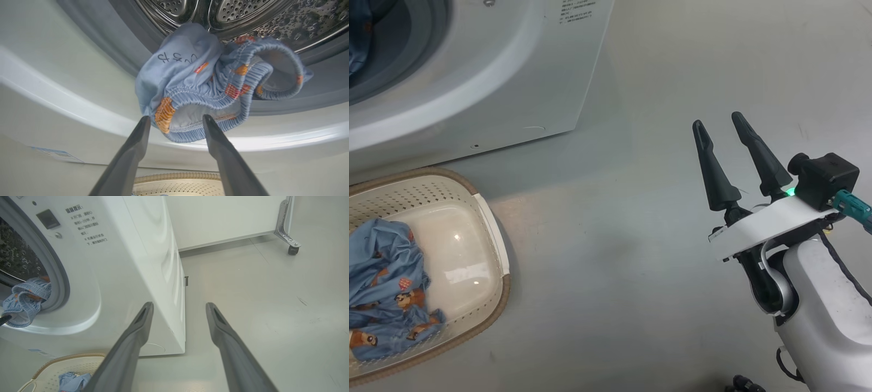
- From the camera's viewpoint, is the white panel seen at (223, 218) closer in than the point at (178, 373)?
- No
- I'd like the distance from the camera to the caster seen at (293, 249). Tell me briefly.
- Somewhere near 62.7 cm.
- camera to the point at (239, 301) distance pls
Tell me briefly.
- Approximately 53.3 cm.
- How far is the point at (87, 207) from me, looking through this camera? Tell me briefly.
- I'd estimate 14.1 cm.
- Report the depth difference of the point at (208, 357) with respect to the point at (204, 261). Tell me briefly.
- I'd say -37.3 cm.
